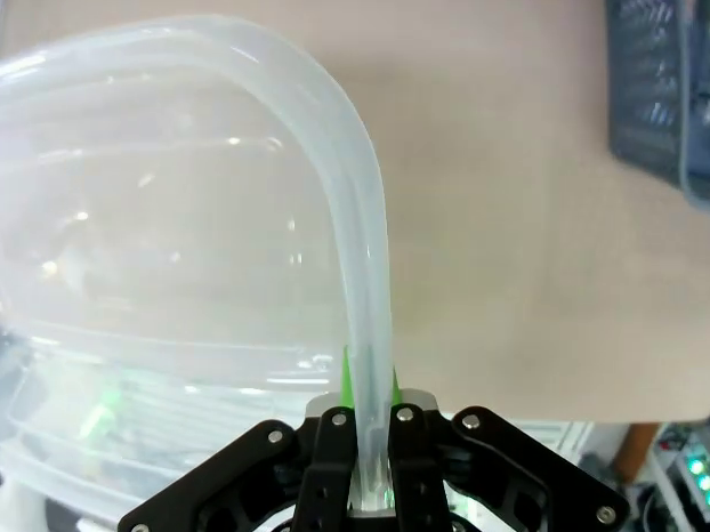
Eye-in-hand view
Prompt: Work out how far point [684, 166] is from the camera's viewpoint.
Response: 7.4 in

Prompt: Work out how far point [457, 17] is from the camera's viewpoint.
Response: 10.8 in

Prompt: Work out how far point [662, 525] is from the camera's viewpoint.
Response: 49.6 in

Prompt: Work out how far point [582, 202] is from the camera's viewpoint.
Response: 12.4 in

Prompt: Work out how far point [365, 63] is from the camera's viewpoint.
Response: 11.7 in

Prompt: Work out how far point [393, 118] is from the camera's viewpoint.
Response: 12.2 in

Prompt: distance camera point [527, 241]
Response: 13.1 in

